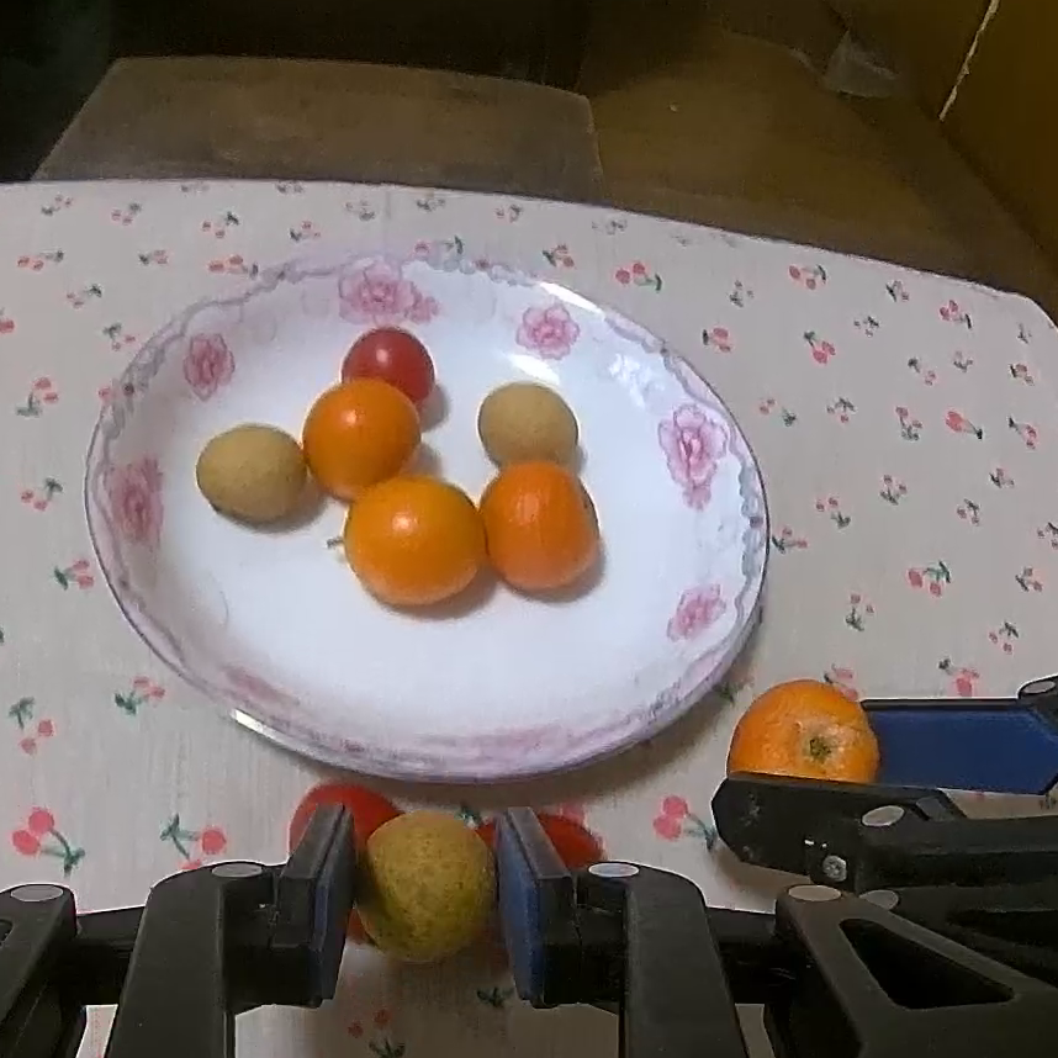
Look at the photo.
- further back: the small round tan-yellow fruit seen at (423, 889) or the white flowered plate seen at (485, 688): white flowered plate
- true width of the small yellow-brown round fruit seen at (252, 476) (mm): 30
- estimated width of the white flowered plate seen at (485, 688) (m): 0.179
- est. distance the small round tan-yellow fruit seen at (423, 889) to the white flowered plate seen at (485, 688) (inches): 3.8
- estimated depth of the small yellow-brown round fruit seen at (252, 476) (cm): 23.8
